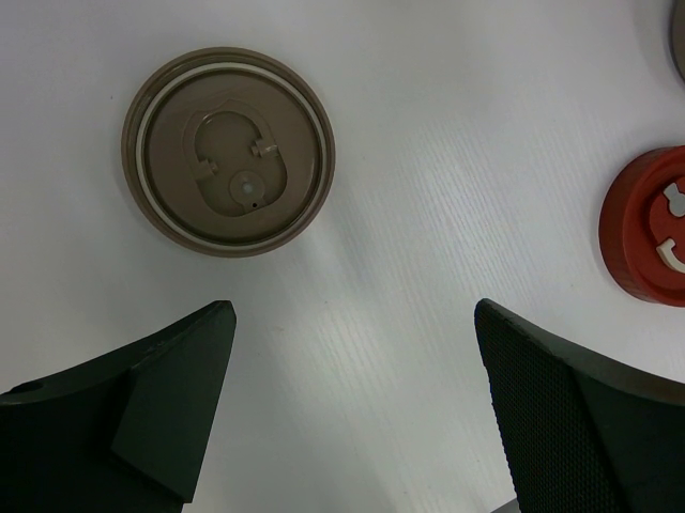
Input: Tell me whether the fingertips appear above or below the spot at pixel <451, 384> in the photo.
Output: In the photo, the fingertips are above the spot at pixel <451, 384>.
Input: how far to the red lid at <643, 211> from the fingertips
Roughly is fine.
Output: Close to 25 centimetres.
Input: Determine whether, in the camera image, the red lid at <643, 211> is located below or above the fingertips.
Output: In the camera image, the red lid at <643, 211> is above the fingertips.
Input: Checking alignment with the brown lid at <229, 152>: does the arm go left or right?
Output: Easy: left.
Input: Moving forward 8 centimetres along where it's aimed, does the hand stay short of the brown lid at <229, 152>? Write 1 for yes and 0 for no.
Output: 1
